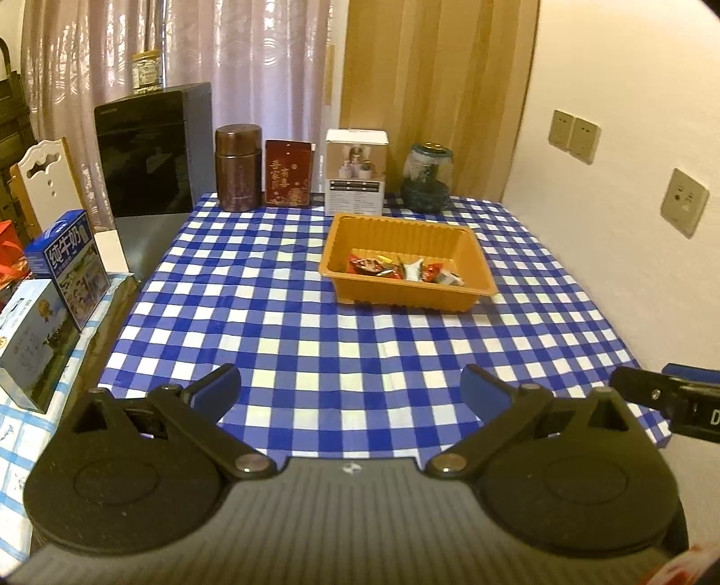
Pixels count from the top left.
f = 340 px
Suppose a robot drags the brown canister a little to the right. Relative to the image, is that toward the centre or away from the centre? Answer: toward the centre
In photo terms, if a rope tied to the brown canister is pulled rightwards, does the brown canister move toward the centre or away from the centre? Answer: toward the centre
